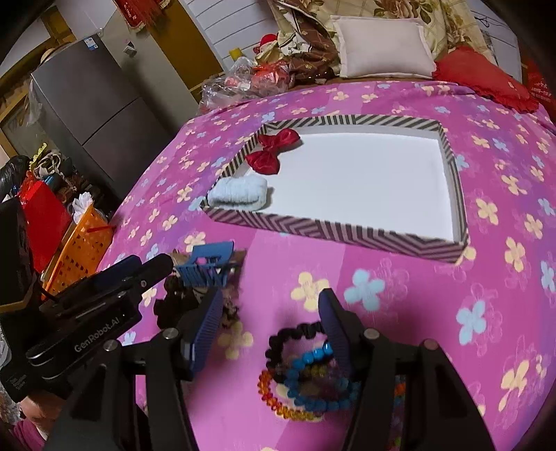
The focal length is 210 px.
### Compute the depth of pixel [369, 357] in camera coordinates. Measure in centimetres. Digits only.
6.1

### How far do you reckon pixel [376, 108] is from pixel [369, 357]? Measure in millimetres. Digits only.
430

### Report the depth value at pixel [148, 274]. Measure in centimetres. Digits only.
14.0

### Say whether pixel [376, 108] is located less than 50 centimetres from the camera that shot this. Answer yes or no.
Yes

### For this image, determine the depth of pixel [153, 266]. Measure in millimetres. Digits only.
147

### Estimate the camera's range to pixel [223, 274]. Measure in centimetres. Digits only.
22.3

